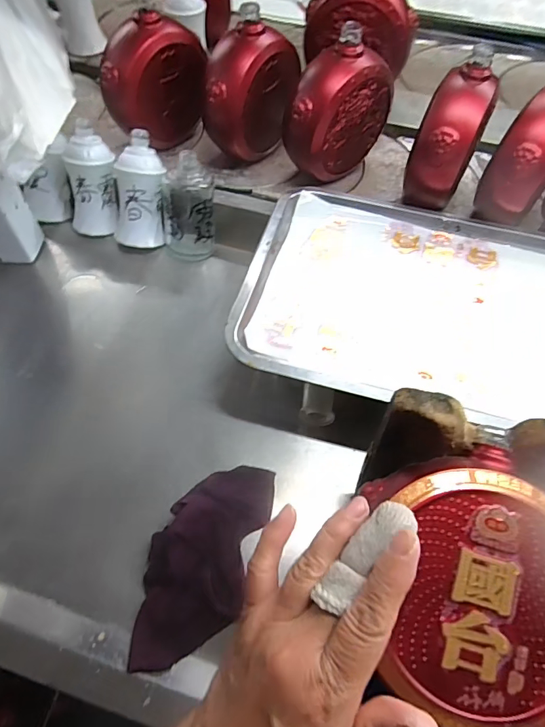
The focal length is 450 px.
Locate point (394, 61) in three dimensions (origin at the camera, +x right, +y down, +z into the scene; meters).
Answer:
(0.158, -0.393, 0.578)

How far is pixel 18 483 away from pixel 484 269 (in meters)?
0.678

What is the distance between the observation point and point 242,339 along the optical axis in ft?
1.278

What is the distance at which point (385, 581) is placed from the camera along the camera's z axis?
0.206m

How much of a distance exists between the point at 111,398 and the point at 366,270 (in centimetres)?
42.6

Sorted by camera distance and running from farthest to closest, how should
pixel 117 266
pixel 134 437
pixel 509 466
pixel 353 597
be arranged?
1. pixel 134 437
2. pixel 117 266
3. pixel 509 466
4. pixel 353 597

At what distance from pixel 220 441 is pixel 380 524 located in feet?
0.672

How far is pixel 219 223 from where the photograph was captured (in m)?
0.566

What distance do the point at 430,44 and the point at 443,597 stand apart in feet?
2.809

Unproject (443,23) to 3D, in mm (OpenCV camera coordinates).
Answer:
(295, -590, 770)

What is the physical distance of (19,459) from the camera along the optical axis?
64.9 cm

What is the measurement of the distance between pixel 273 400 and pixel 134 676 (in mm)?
235

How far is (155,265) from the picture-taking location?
54.9 centimetres

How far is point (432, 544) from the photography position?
0.780ft

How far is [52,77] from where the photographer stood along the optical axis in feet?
1.264

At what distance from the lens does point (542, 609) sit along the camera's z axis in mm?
229

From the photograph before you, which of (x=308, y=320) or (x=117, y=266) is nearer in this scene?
(x=308, y=320)

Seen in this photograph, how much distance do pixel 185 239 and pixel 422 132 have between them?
11.27 inches

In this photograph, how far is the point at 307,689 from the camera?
0.196m

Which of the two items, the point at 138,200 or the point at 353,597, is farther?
the point at 138,200

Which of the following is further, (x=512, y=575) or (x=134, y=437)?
(x=134, y=437)

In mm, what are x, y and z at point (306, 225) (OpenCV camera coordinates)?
(37, -150, 483)

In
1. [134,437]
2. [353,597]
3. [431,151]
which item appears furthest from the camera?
[134,437]
